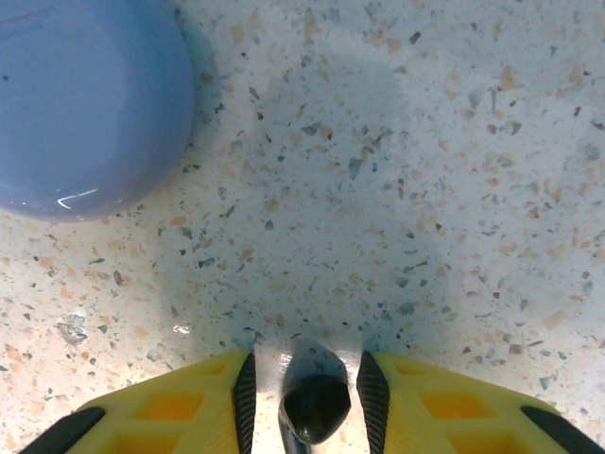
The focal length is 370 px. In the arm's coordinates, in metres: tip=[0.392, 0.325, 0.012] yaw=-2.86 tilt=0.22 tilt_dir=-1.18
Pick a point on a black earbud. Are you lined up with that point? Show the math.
Black earbud: pixel (317, 408)
Where the gripper would land: (309, 368)
Gap right in the picture ≈ 0.003 m
Gap up in the picture ≈ -0.005 m
Picture right, in the arm's axes = (cos(yaw), sin(yaw)) = (cos(-2.86), sin(-2.86)) = (-0.961, -0.278)
Picture up, in the arm's axes = (-sin(yaw), cos(yaw)) = (0.278, -0.961)
Move = gap right × picture right + gap up × picture up = 0.003 × (-0.961, -0.278) + (-0.005) × (0.278, -0.961) = (-0.004, 0.004) m
Target = tip + move = (0.392, 0.325) + (-0.004, 0.004) = (0.388, 0.329) m
Length of the move = √((-0.004)² + 0.004²) = 0.006 m
Lined up (within 0.02 m)? 0.006 < 0.02, so yes
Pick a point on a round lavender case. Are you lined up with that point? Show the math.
Round lavender case: pixel (80, 104)
Where the gripper would land: (309, 368)
Gap right in the picture ≈ -0.035 m
Gap up in the picture ≈ 0.062 m
Picture right, in the arm's axes = (cos(yaw), sin(yaw)) = (cos(-2.86), sin(-2.86)) = (-0.961, -0.278)
Picture up, in the arm's axes = (-sin(yaw), cos(yaw)) = (0.278, -0.961)
Move = gap right × picture right + gap up × picture up = -0.035 × (-0.961, -0.278) + 0.062 × (0.278, -0.961) = (0.051, -0.050) m
Target = tip + move = (0.392, 0.325) + (0.051, -0.050) = (0.443, 0.275) m
Length of the move = √(0.051² + (-0.050)²) = 0.071 m
Lined up (within 0.02 m)? 0.071 ≥ 0.02, so no
